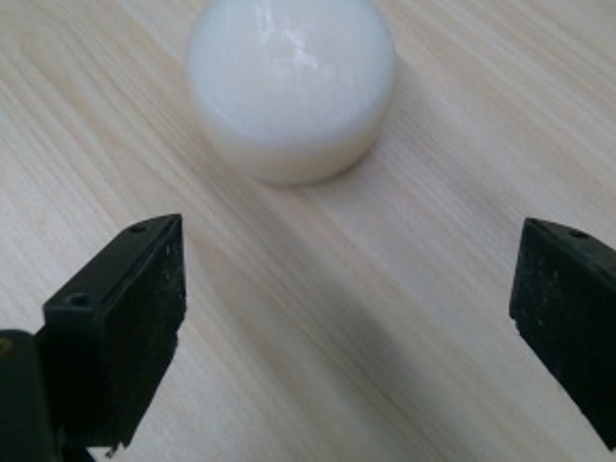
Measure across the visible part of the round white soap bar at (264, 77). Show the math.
Real size ≈ 6.1 cm
Endpoints: (189, 77), (394, 77)
Size in pixels = 394 - 189 = 205 px
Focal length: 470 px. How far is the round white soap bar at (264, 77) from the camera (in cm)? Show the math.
Depth = focal length * real size / size in pixels = 470 * 6.1 / 205 = 14.0 cm
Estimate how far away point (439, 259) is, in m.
0.159
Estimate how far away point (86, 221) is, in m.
0.161
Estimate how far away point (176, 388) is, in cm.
14.9
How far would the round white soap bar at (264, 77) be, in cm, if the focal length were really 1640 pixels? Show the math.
Depth = focal length * real size / size in pixels = 1640 * 6.1 / 205 = 48.8 cm
